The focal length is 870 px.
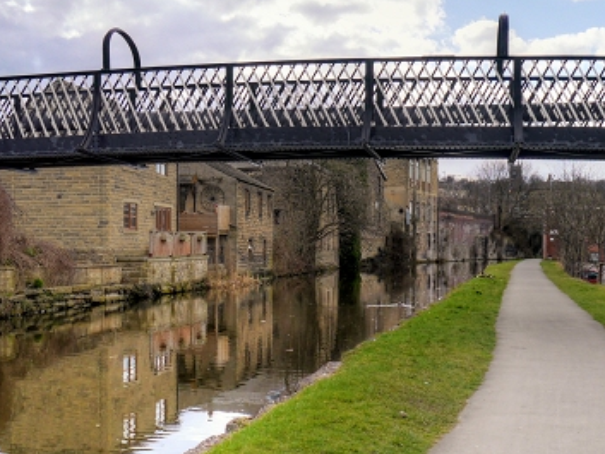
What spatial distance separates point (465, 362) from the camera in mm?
12793

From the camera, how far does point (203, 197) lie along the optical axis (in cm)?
4807

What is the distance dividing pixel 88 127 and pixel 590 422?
1358cm

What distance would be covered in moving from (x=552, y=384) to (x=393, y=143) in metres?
7.71

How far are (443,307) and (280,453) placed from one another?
17.6 metres

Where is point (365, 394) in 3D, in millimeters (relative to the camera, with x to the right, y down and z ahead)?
(705, 1870, 9661)

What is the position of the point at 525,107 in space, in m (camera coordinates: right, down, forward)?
(4.37, -2.35, 17.39)

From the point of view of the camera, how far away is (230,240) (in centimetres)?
4721

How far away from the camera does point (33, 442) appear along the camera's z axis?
10.2 m

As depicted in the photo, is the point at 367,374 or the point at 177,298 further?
the point at 177,298

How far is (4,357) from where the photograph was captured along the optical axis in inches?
686

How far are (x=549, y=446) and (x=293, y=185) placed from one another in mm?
49534

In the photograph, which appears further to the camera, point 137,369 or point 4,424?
point 137,369

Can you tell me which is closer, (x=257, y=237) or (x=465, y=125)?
(x=465, y=125)

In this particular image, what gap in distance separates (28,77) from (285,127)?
6.08 m

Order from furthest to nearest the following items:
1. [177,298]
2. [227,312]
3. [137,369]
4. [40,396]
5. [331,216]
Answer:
[331,216]
[177,298]
[227,312]
[137,369]
[40,396]

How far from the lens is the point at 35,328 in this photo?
76.0ft

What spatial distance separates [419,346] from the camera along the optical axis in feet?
46.8

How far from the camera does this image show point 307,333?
22.6 metres

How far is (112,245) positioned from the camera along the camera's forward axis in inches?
1413

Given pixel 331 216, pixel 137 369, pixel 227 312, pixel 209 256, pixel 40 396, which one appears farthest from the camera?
pixel 331 216

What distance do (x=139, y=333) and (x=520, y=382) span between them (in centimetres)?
1294

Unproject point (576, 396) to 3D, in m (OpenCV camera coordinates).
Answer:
(3.18, 1.97, 10.13)
